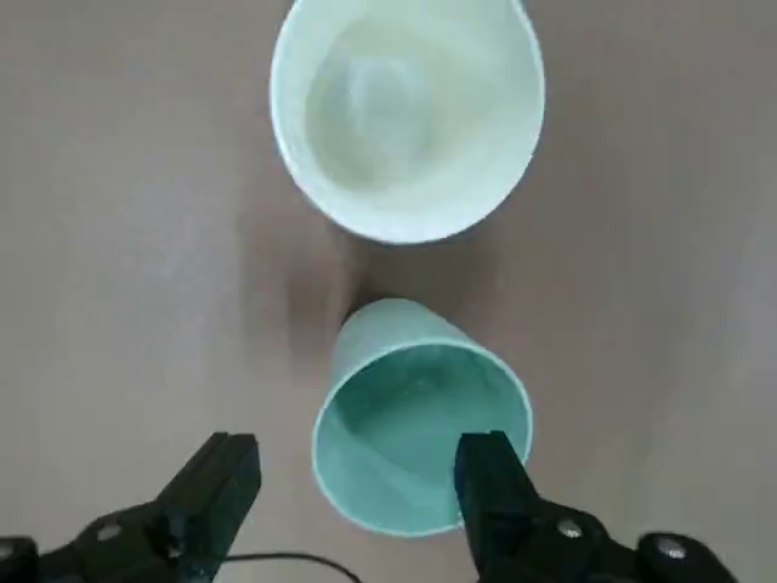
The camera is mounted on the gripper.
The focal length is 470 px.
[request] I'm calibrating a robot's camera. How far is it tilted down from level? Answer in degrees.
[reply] 73
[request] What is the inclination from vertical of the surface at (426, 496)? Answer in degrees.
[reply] 10
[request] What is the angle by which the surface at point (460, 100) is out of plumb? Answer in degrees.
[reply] 8
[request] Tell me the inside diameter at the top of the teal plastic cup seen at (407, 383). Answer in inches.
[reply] 2.8
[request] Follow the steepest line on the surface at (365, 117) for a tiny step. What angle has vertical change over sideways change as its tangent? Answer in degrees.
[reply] 8
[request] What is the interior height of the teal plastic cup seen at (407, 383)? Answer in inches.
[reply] 3.3
